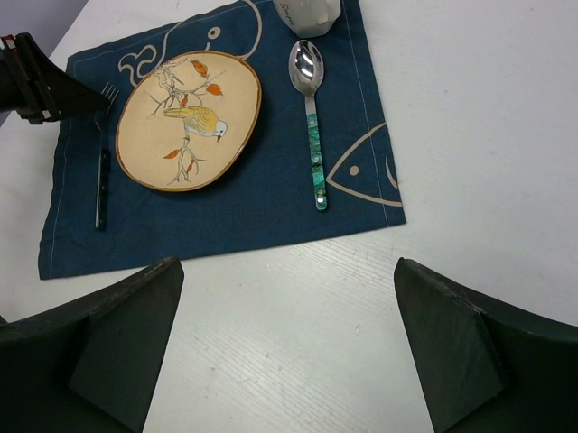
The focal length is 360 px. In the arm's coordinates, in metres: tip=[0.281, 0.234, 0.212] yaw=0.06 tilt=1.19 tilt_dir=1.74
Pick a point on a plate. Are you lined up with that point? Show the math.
Plate: pixel (191, 118)
Going straight down, the gripper lands at: (347, 304)
Error right in the image ~ -0.182 m
Error up in the image ~ 0.233 m
Image right, in the arm's axes = (cos(yaw), sin(yaw)) = (cos(0.06), sin(0.06)) = (0.998, 0.060)
Image up, in the arm's axes = (-sin(yaw), cos(yaw)) = (-0.060, 0.998)
Move = error right * image right + error up * image up = -0.182 * (0.998, 0.060) + 0.233 * (-0.060, 0.998) = (-0.196, 0.222) m
Goal = tip + move = (0.281, 0.234) + (-0.196, 0.222) = (0.085, 0.456) m
Distance to move = sqrt((-0.196)**2 + 0.222**2) = 0.296 m
Lined up (within 0.02 m)? 0.296 >= 0.02, so no
